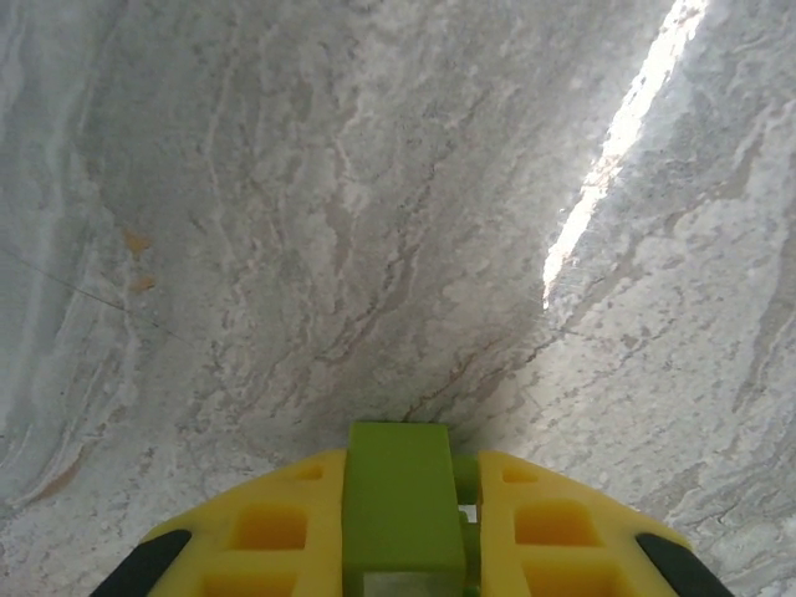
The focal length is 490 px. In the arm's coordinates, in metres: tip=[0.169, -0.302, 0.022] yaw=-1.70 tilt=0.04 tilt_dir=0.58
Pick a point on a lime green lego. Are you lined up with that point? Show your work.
Lime green lego: pixel (402, 525)
Spot straight below the gripper: (410, 482)
Offset right in the image ≈ -0.001 m
Offset up in the image ≈ 0.006 m (as if seen from straight overhead; perspective puts the point's pixel below the landing spot)
Image right, in the arm's axes = (cos(yaw), sin(yaw)) = (cos(-1.70), sin(-1.70)) = (-0.129, -0.992)
Image up, in the arm's axes = (-sin(yaw), cos(yaw)) = (0.992, -0.129)
Move = offset right × image right + offset up × image up = -0.001 × (-0.129, -0.992) + 0.006 × (0.992, -0.129) = (0.006, 0.000) m
Target = tip + move = (0.169, -0.302) + (0.006, 0.000) = (0.175, -0.302) m
Length of the move = √(0.006² + 0.000²) = 0.006 m
Lined up (within 0.02 m)? 0.006 < 0.02, so yes
